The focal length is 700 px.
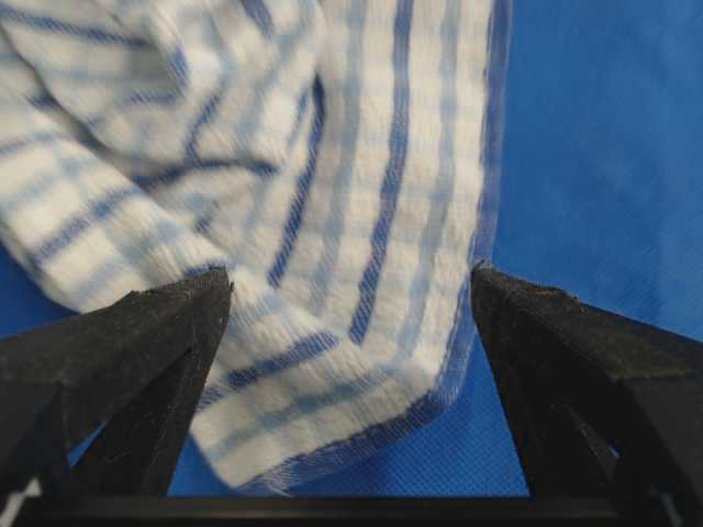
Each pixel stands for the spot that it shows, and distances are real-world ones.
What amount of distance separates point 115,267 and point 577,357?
11.6 centimetres

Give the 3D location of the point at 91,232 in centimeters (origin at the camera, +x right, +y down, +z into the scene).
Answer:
(-6.2, -0.7, 17.4)

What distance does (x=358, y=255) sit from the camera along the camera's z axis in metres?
0.183

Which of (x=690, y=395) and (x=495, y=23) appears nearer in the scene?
(x=690, y=395)

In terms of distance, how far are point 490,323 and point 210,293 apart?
0.197 feet

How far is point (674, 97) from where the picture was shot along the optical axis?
197mm

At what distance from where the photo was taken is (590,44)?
201 millimetres

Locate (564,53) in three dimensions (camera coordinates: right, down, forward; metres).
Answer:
(0.065, -0.059, 0.200)

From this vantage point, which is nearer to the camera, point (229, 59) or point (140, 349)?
point (140, 349)

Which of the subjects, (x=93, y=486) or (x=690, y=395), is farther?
(x=93, y=486)

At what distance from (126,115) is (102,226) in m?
0.029

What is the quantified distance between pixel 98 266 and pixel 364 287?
0.220 ft

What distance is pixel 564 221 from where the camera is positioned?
0.190 meters

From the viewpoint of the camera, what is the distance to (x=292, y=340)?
17.1cm

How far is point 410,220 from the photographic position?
186 millimetres

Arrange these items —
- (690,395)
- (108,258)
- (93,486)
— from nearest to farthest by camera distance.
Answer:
(690,395) → (93,486) → (108,258)

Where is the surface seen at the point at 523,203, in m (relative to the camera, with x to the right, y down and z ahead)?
(0.050, -0.015, 0.191)

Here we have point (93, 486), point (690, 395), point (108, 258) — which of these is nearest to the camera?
point (690, 395)

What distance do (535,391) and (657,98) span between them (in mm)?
108

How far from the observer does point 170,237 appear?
17.5 cm

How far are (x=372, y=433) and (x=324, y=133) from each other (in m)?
0.080

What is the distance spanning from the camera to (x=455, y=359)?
0.590ft

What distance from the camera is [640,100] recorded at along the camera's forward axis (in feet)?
0.646
